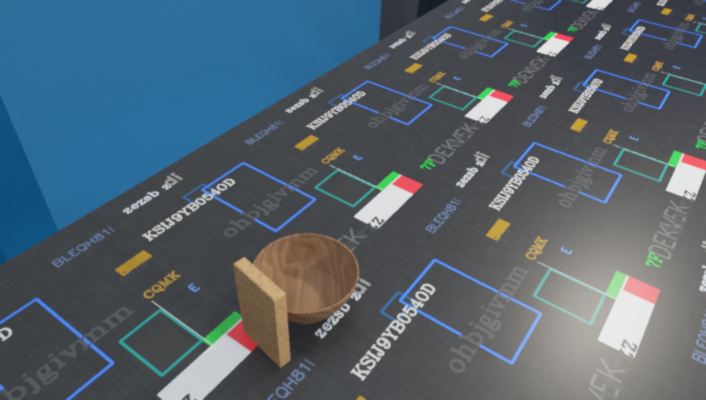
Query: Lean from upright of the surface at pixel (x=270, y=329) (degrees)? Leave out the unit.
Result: 0
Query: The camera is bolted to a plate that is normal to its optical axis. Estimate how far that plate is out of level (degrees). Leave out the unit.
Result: 50
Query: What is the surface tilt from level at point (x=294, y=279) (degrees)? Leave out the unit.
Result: 0
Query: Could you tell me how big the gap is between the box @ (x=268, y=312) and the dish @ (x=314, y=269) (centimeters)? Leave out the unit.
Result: 0.6
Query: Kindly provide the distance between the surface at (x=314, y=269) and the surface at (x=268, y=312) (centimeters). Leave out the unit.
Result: 11.0
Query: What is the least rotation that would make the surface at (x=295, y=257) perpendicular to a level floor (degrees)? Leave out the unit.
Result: 29
